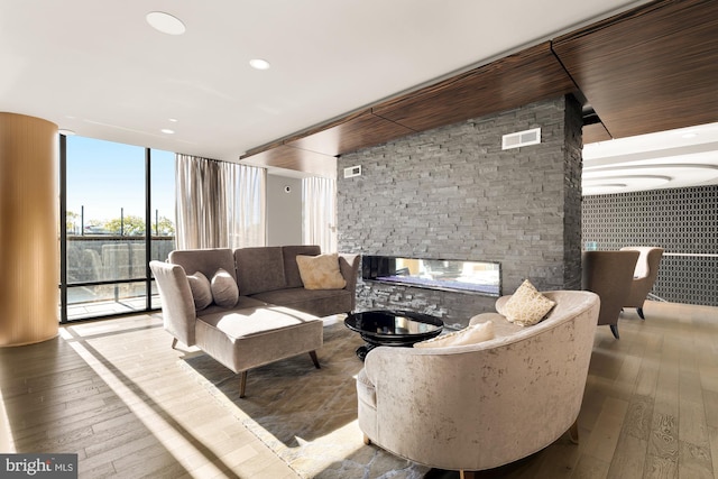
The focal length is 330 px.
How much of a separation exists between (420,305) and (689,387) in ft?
7.72

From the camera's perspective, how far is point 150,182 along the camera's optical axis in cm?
508

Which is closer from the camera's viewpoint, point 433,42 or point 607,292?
point 433,42

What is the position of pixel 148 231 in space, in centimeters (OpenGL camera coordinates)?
(-323, 12, -510)

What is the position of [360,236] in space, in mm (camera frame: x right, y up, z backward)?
(24, 48, -4773)

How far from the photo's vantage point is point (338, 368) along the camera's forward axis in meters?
2.80

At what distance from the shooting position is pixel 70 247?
446 cm

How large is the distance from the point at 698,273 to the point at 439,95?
885 cm

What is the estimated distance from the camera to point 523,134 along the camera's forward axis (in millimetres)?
3143

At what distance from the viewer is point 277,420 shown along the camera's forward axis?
6.69 feet

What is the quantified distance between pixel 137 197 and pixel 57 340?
2.18m

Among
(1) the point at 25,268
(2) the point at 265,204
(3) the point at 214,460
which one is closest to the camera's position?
(3) the point at 214,460

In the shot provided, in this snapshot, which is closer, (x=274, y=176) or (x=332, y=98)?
(x=332, y=98)

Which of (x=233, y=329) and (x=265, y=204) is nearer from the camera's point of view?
(x=233, y=329)

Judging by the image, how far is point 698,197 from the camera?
7.64 meters

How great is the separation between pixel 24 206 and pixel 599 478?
5.30 m

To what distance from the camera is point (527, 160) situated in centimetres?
312

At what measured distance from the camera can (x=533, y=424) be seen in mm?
1387

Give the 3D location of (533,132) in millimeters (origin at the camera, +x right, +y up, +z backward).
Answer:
(1615, 987, -3080)

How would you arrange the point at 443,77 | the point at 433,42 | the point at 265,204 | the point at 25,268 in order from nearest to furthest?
the point at 433,42
the point at 443,77
the point at 25,268
the point at 265,204

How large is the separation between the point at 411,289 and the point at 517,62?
265 centimetres

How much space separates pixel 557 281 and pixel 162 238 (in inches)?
213

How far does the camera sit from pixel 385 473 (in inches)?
62.1
